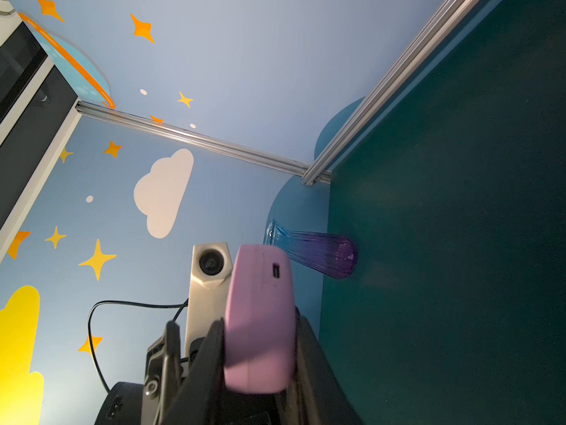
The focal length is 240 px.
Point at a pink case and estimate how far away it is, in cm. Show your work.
Position in the image: (261, 309)
Endpoints: (224, 319), (295, 319)
Size in pixels = 295 - 224 = 71 px
Actual size: about 2.5 cm
Distance = focal length * actual size / size in pixels = 240 * 2.5 / 71 = 8.5 cm
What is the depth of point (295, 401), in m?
0.080
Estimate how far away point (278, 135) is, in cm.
78.0
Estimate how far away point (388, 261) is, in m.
0.476
